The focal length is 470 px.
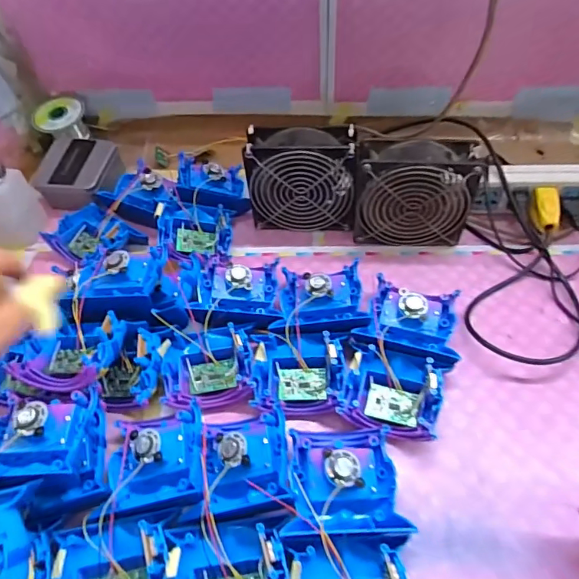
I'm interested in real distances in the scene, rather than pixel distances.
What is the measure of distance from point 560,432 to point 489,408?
5.9 centimetres

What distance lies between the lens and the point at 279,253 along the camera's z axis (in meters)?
0.552

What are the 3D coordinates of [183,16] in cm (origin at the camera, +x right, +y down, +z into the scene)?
(-12.7, -32.9, 56.4)

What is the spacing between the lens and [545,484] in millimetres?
378

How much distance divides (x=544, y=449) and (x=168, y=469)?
0.311m

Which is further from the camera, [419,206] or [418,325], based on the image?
[419,206]

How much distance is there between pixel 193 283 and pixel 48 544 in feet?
0.804

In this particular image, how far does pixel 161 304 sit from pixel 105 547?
213 millimetres

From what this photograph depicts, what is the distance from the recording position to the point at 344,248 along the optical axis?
0.544m

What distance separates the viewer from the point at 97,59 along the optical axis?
63.2 cm

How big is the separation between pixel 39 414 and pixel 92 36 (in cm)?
49.3

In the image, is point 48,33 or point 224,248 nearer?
point 224,248

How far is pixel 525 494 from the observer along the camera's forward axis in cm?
37.6

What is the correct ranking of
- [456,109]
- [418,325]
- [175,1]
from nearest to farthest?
[418,325] → [175,1] → [456,109]

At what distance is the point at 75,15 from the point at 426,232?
50.5 cm

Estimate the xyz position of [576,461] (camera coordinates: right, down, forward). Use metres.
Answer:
(0.235, 0.141, 0.385)

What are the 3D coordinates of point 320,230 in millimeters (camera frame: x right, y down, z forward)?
(38, -71, 570)

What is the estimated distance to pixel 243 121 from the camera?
70.6 centimetres

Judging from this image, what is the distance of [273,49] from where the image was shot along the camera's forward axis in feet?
1.929

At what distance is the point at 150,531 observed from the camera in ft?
1.118

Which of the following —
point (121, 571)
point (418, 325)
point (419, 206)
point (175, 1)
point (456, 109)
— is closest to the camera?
point (121, 571)

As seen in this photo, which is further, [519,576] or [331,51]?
[331,51]

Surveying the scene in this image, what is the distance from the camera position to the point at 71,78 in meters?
0.652
